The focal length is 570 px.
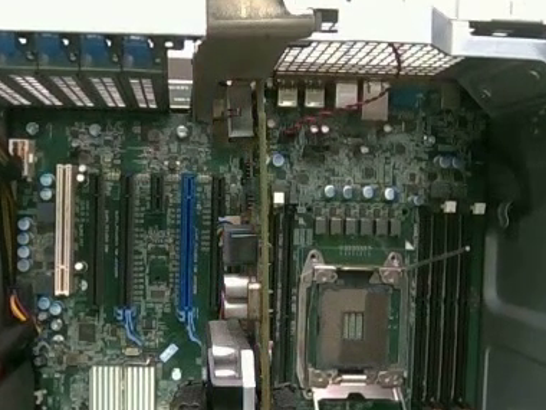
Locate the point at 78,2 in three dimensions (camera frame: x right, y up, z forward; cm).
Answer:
(-7.9, 8.3, 22.6)

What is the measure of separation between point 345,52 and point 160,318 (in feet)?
0.67

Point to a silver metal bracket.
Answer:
[247,3]

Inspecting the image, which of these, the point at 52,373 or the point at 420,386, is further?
the point at 420,386

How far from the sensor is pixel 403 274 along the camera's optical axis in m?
0.40

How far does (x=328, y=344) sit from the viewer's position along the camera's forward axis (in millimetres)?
392

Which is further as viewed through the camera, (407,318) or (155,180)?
(407,318)

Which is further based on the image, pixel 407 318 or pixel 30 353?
pixel 407 318

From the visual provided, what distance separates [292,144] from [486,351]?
19.6cm

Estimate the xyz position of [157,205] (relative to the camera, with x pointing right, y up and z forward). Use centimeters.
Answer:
(-7.7, 0.0, 37.1)

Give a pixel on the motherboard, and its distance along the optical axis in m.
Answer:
(138, 242), 0.374 m

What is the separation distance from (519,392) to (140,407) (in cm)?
24.3

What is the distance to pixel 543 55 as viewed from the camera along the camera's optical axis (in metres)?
0.28

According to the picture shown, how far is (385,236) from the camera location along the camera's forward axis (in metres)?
0.40

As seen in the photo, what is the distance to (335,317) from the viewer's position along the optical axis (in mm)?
393

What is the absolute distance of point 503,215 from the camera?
1.289 feet

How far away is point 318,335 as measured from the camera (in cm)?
39.1

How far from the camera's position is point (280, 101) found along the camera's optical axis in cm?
37.6

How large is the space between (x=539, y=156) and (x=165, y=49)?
23.2 centimetres
